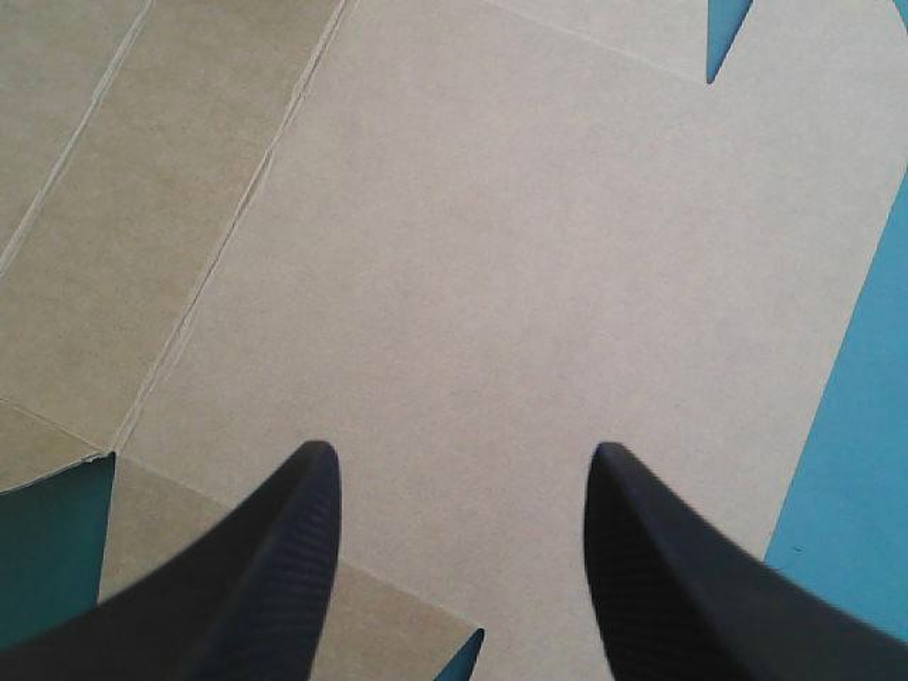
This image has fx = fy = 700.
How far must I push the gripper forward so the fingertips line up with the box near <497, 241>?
22.5 cm

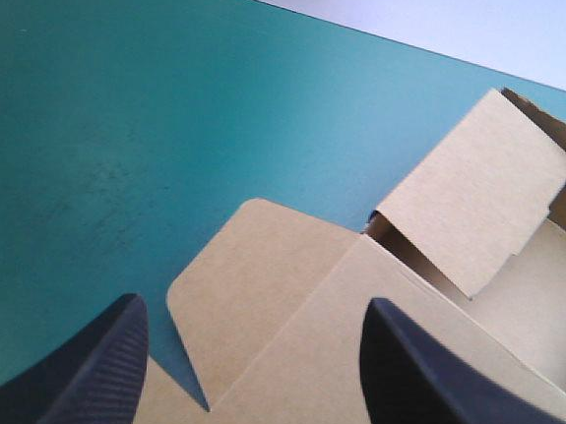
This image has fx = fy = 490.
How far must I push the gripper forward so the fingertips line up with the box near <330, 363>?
18.9 cm

